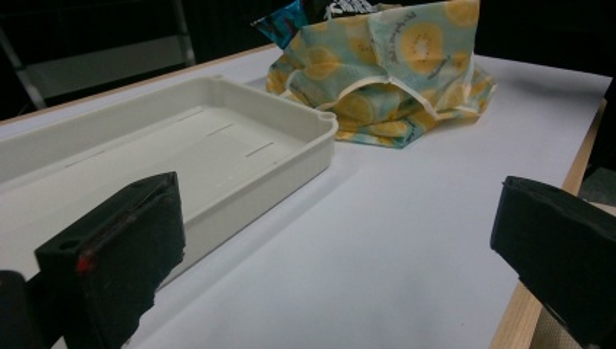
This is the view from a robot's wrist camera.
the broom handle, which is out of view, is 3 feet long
1. Please report the distance between the lens and the cloth bag at [392, 71].
Around 30.0 centimetres.
2. Based on this photo, what's the distance between the cloth bag at [392, 71] and the tray at [330, 124]?
~8.6 centimetres
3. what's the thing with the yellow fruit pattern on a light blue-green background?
a patterned bag
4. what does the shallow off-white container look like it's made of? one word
plastic
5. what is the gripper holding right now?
nothing, it's empty
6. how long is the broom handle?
3 feet
